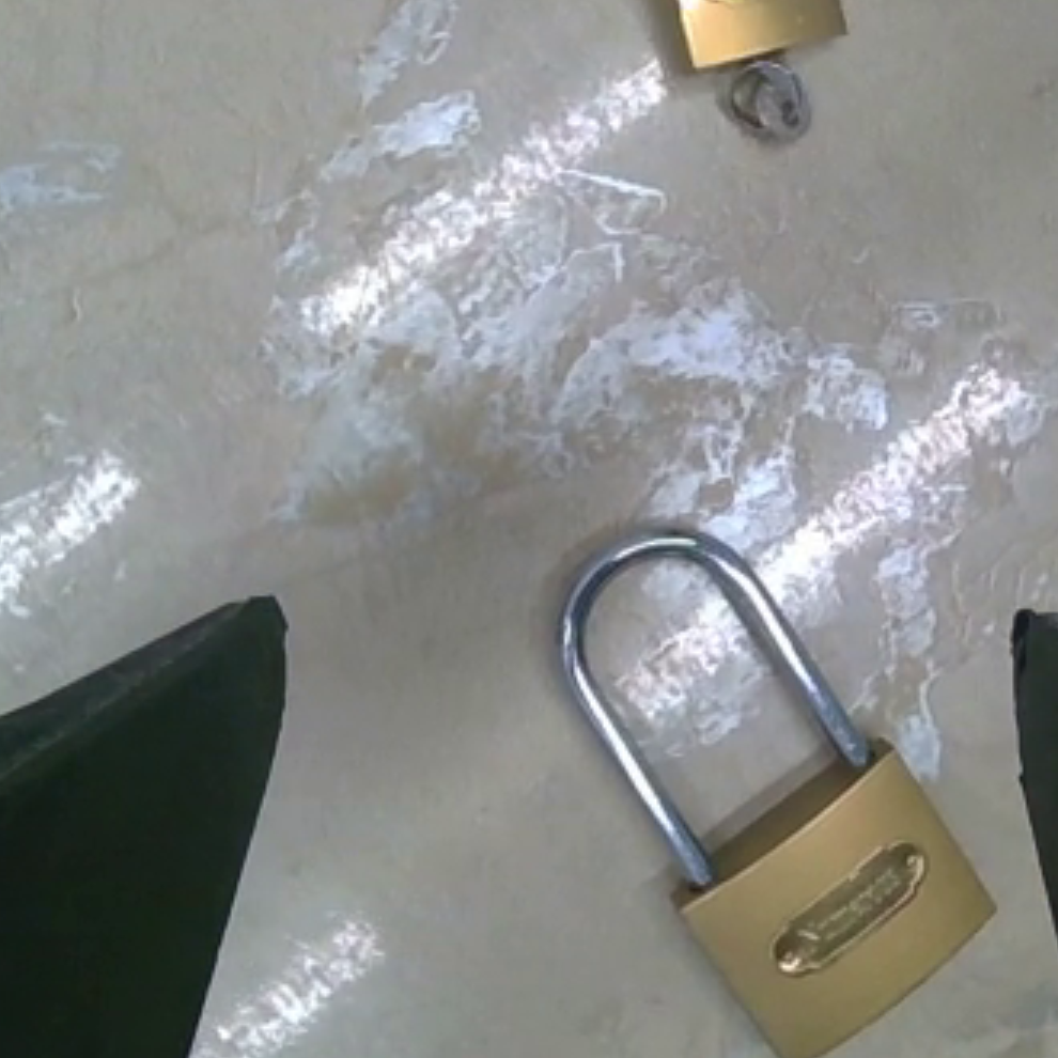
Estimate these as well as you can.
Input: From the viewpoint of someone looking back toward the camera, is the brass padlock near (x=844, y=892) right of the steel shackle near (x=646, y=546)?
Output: No
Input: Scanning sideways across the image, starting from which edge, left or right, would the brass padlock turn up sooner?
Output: Right
